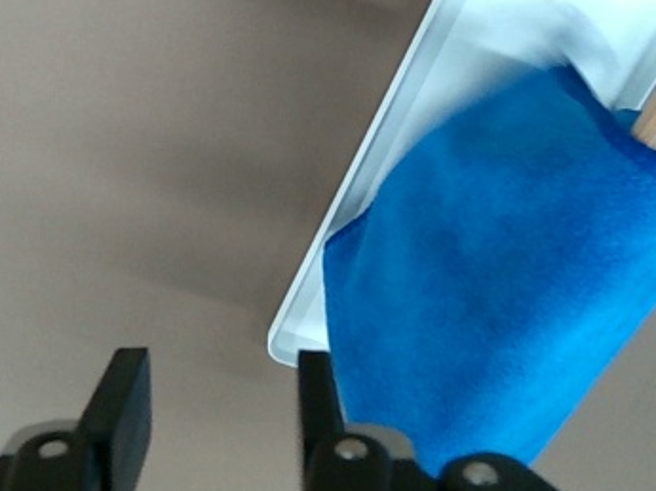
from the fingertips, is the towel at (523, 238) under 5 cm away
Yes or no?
No

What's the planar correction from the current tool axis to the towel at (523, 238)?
Right 9.1 cm; up 2.6 cm

